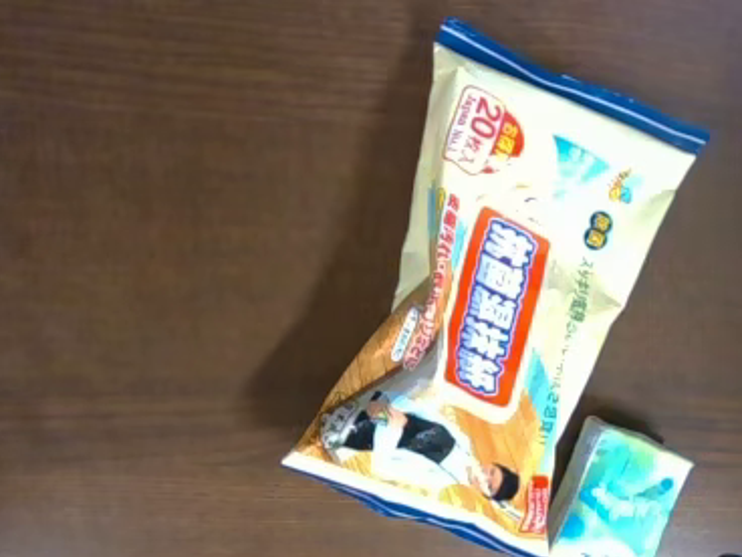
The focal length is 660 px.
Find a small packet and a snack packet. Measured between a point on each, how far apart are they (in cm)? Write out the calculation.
Small packet: at (622, 483), depth ≈ 31.5 cm
Snack packet: at (555, 162), depth ≈ 30.0 cm
Difference in the image plane ≈ 15.4 cm
Depth difference = 31.5 - 30.0 = 1.5 cm
Straight-line distance = √(difference in the image plane² + depth difference²) = √(15.4² + 1.5²) = 15.5 cm
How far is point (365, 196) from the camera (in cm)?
32.3
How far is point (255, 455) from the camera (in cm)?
33.1
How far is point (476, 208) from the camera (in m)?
0.29
